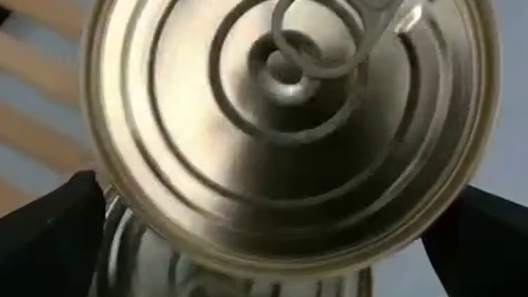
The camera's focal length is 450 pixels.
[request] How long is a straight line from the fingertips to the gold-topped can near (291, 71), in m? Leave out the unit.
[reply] 0.032
